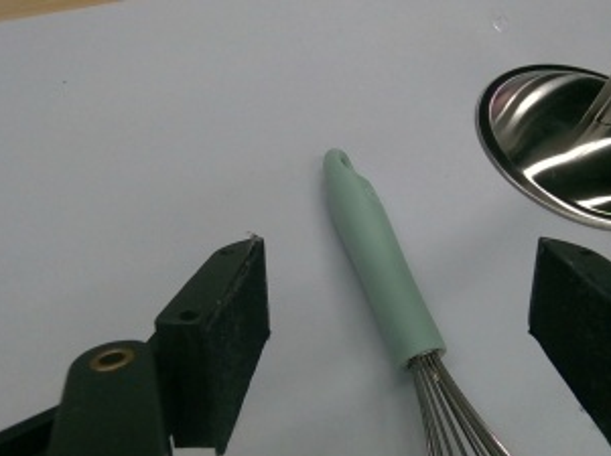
Operator: Tell me how far into the scene the teal handle near (409, 327) sits, measured from the camera. No need to be exact. Write numbers in words.
Robot: Eighteen centimetres.
Operator: What does the teal handle near (409, 327) measure across? No need to be exact. Write numbers in words.
Robot: Two centimetres.
